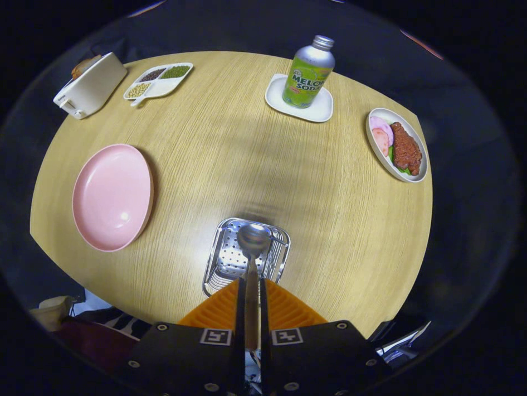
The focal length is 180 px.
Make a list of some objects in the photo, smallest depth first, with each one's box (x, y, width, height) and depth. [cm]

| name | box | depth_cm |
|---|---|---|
| pink plate | [72, 144, 81, 108] | 26.5 |
| white divided dish | [123, 62, 70, 44] | 28.2 |
| white divided dish | [366, 108, 63, 75] | 28.8 |
| white divided dish | [265, 74, 68, 48] | 29.7 |

